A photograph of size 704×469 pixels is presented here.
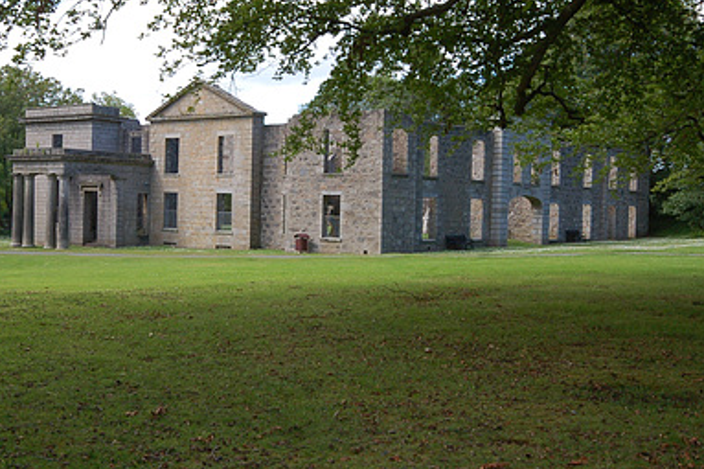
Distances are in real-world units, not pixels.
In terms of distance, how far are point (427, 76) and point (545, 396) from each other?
5.90 m

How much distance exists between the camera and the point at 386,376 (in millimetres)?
7848

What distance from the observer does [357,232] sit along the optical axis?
3692cm

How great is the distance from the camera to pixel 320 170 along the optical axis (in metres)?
38.2

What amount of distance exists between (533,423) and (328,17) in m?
6.99

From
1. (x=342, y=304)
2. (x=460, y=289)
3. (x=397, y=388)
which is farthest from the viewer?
(x=460, y=289)

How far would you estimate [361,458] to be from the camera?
5493mm

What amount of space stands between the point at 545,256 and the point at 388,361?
20.9 metres

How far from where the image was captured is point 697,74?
12436 millimetres

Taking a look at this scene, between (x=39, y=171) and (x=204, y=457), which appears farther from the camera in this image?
(x=39, y=171)

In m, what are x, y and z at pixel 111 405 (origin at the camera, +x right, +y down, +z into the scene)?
(-2.03, 1.44, 6.37)

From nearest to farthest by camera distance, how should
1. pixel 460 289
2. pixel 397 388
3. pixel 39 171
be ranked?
pixel 397 388, pixel 460 289, pixel 39 171

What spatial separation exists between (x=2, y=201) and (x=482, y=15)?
207 ft

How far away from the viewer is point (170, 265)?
24.8 m

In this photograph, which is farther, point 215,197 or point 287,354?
point 215,197

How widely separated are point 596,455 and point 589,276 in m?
13.8

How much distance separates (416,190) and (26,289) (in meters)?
25.0

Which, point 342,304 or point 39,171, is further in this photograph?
point 39,171

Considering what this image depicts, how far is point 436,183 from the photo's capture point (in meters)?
39.2

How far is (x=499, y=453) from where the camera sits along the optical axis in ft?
18.6

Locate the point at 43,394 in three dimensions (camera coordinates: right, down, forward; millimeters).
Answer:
(-2686, 1391, 6528)

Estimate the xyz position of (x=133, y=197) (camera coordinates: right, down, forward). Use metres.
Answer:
(-12.46, -2.09, 42.71)

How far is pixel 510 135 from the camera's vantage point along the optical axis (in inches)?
1661
